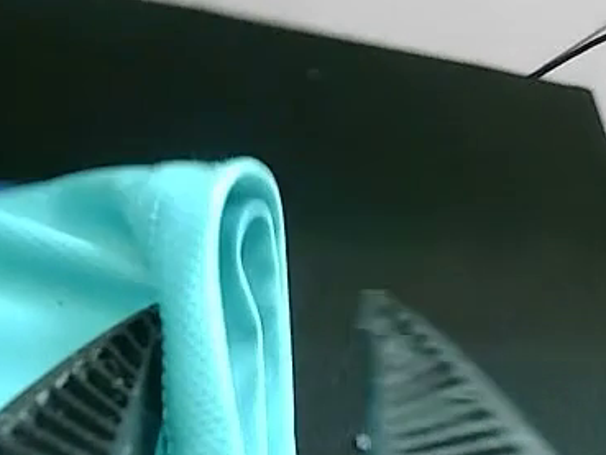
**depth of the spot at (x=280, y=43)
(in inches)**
roughly 14.6 in

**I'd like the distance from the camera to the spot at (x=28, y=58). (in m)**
roughly 0.298 m

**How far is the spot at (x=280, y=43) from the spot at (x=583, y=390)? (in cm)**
roughly 22.4 cm

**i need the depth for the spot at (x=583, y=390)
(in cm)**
roughly 38.3 cm

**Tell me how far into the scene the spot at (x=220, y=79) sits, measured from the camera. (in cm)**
roughly 34.4 cm

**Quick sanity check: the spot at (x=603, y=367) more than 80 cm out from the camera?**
no

